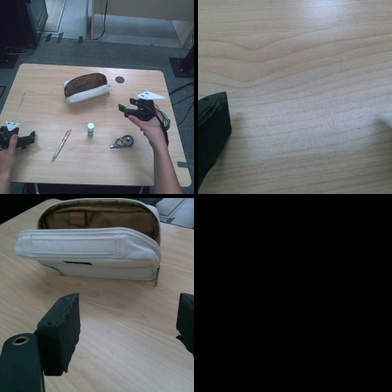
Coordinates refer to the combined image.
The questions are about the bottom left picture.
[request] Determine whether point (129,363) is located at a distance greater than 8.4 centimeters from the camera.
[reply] yes
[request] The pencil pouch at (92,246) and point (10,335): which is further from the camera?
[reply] Of the pencil pouch at (92,246) and point (10,335), the more distant from the viewpoint is point (10,335).
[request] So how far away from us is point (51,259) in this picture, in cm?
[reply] Relative to the camera, point (51,259) sits at a depth of 24.6 centimeters.
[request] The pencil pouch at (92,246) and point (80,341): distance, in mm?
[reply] Measured point to point, the pencil pouch at (92,246) and point (80,341) are 126 millimeters apart.
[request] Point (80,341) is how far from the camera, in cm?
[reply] Point (80,341) has a depth from the camera of 24.2 centimeters.
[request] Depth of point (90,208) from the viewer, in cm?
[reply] From the lens, point (90,208) is about 27.9 centimeters away.
